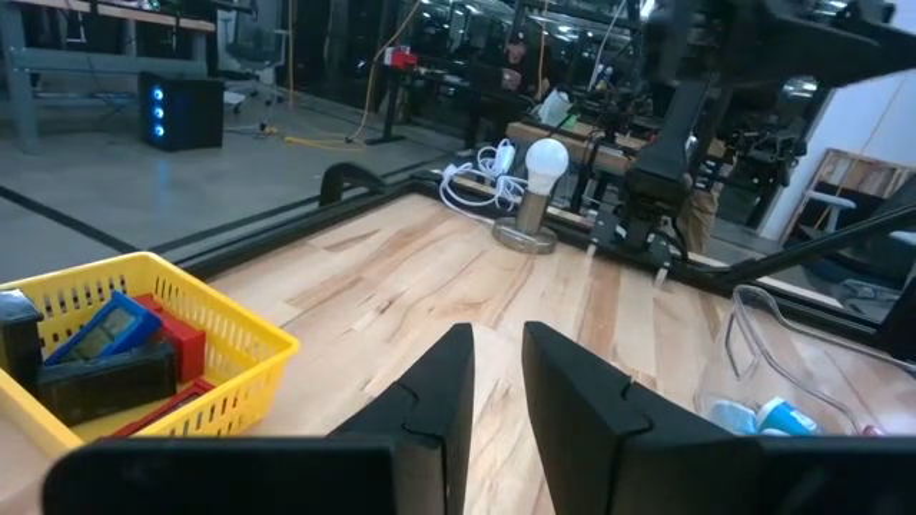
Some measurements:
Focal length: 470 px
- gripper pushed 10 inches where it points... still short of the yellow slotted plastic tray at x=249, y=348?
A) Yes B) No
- B) No
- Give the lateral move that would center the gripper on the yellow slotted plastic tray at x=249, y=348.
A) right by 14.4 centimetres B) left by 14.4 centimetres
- B) left by 14.4 centimetres
